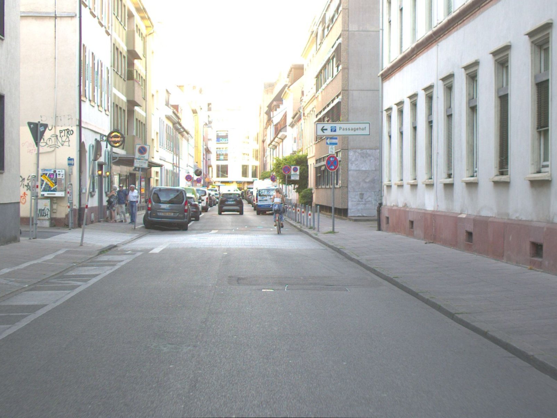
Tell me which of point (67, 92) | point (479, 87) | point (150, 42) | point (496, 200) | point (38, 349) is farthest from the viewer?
point (150, 42)

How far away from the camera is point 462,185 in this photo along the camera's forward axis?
30.1 m

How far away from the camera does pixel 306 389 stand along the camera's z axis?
9.41 meters

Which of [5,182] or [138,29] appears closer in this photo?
[5,182]

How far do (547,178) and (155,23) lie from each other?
2288 inches

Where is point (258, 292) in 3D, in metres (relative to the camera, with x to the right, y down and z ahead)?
(-0.31, 1.31, 18.82)

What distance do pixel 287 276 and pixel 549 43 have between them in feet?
20.9

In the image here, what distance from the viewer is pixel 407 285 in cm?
2048

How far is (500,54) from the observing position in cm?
2522

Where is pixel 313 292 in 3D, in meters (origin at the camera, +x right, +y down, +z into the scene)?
(0.56, 1.32, 18.96)

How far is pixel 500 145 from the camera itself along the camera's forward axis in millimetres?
25522

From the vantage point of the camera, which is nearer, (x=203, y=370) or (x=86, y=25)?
(x=203, y=370)

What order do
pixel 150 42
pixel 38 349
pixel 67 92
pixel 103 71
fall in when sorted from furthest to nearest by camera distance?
pixel 150 42 → pixel 103 71 → pixel 67 92 → pixel 38 349

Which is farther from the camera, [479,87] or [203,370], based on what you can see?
[479,87]

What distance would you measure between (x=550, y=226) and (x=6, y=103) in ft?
49.6

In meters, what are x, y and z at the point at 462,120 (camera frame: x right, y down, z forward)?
(4.71, -2.27, 30.63)

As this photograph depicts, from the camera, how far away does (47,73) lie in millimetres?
45248

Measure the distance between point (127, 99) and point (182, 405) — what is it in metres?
52.4

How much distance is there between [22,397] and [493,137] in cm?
1864

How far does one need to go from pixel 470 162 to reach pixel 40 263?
10.6 metres

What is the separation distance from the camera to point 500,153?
25.5 m

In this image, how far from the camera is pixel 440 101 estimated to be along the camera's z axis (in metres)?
34.1

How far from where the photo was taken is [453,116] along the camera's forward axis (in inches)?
1240
